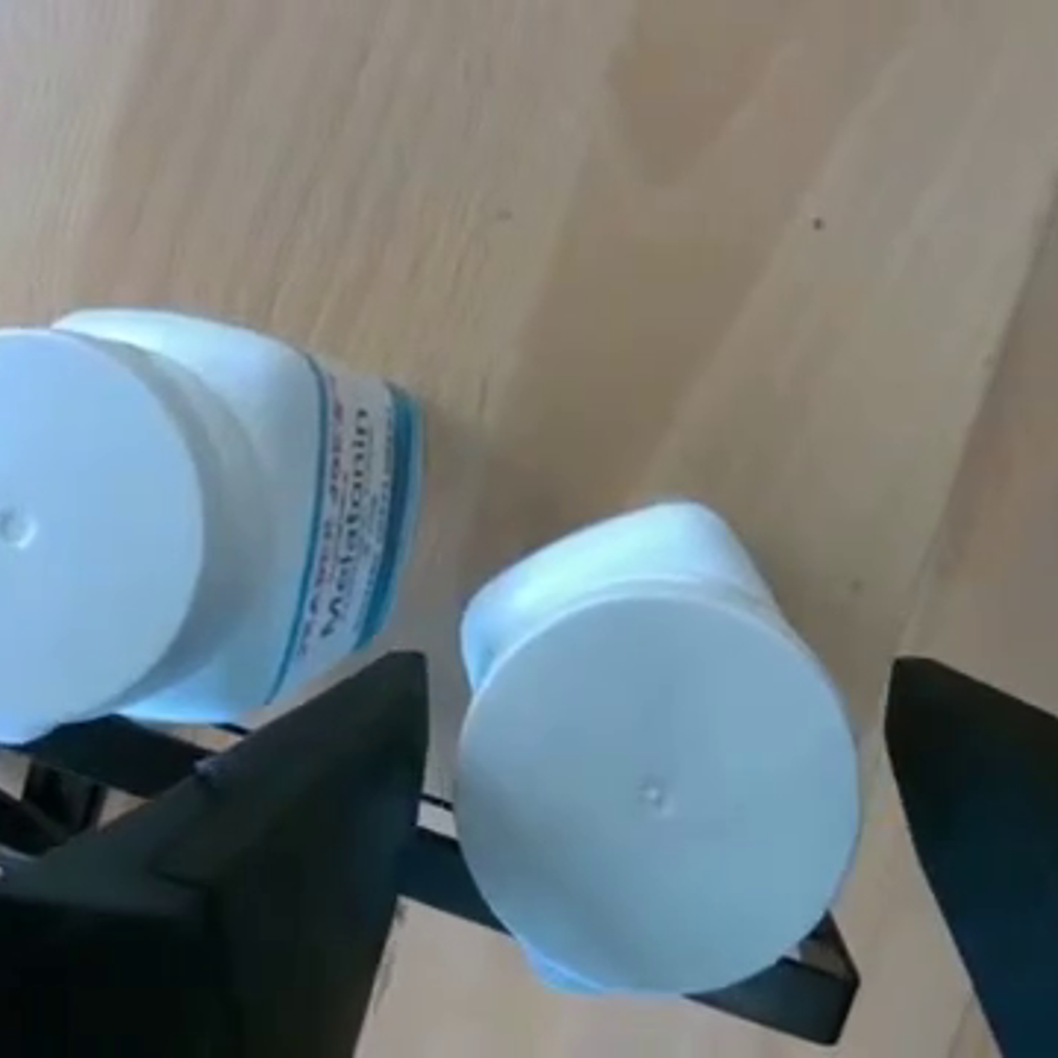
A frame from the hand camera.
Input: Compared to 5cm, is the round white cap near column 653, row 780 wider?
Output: no
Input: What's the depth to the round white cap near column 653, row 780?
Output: 8.6cm
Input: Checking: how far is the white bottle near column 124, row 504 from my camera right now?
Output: 9.2cm
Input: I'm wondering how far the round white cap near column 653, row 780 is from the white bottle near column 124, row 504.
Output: 5.7cm
